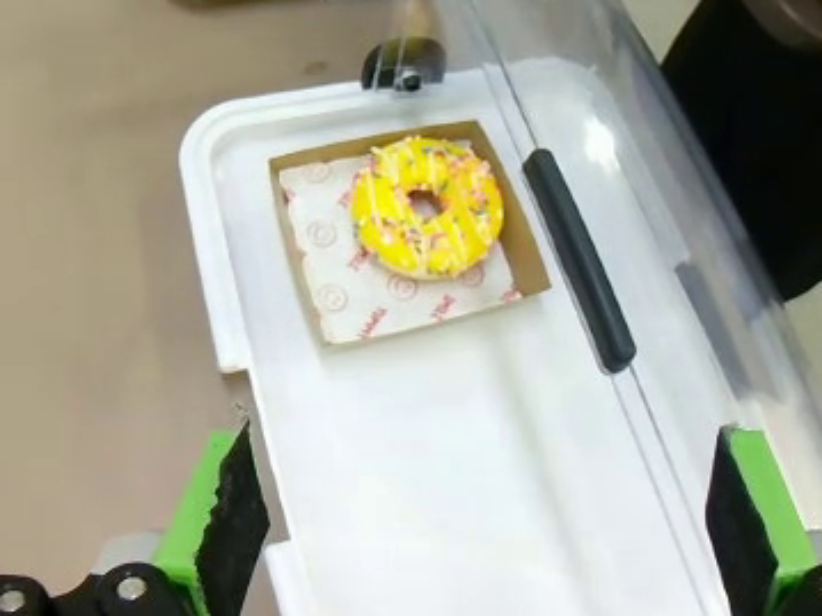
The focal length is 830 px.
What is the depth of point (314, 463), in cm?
43.8
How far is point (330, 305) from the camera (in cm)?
48.5
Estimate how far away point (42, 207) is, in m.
0.488
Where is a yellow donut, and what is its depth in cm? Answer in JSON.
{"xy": [413, 246], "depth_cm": 49.0}
